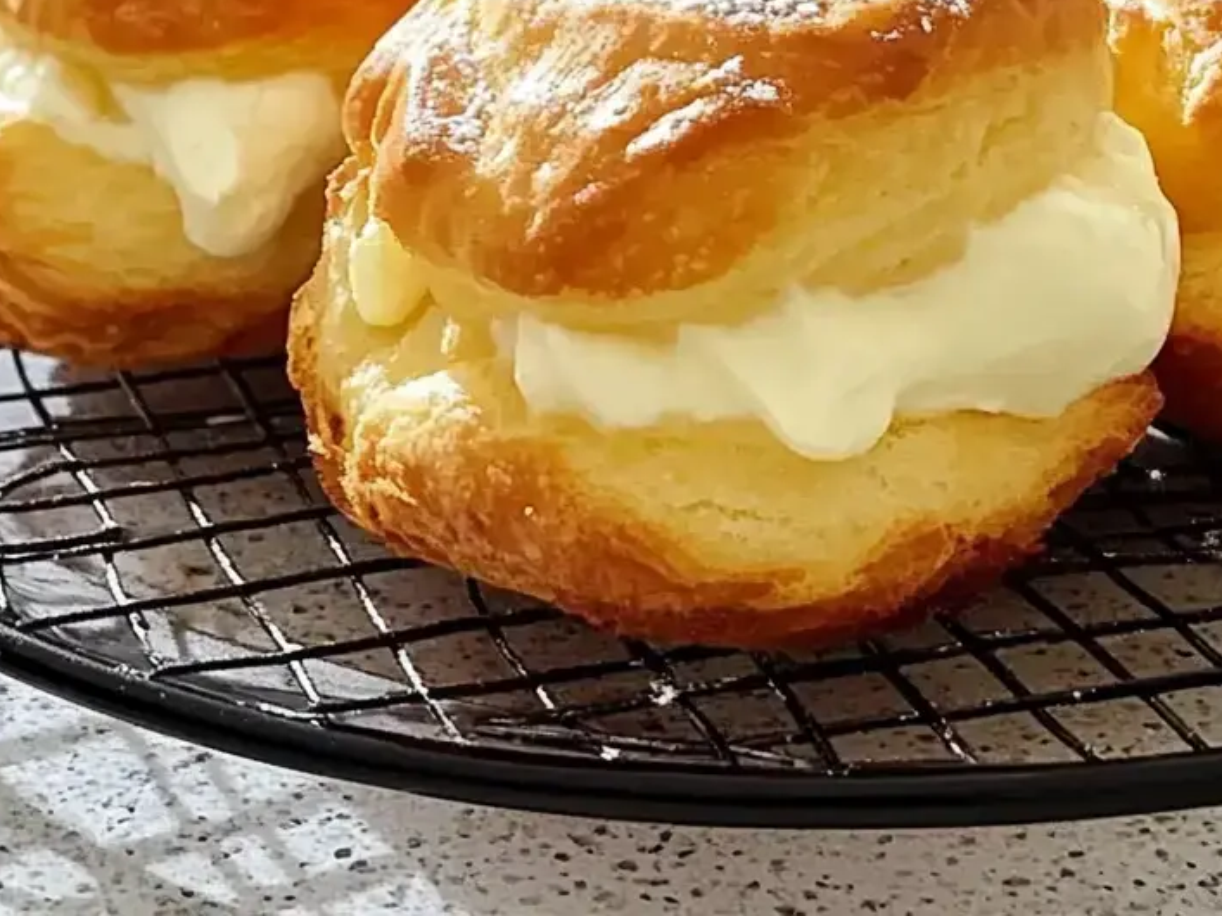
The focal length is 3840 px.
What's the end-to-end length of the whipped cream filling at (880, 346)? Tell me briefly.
The longest visible dimension of the whipped cream filling at (880, 346) is 70 mm.
